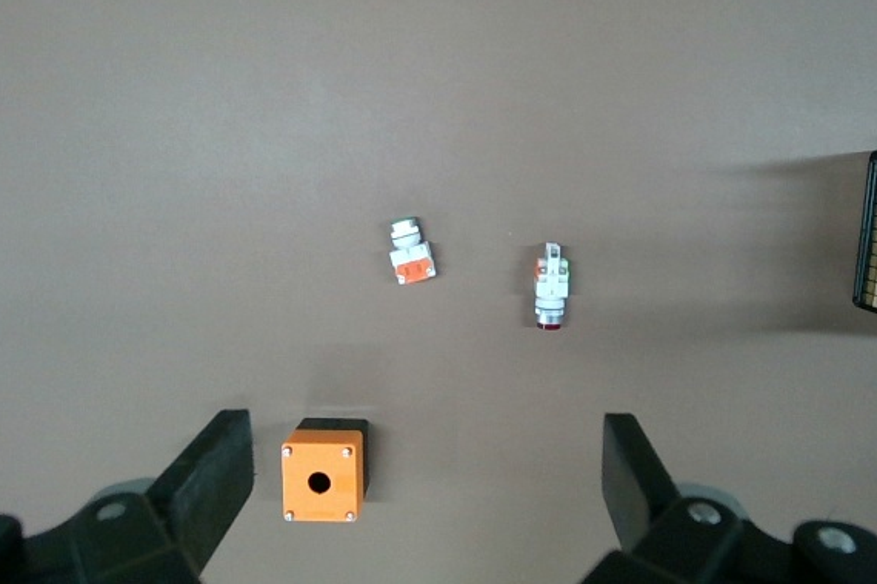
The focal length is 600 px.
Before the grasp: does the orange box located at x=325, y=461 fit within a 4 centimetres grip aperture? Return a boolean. False
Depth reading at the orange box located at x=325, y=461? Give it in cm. I'd say 56.6 centimetres.
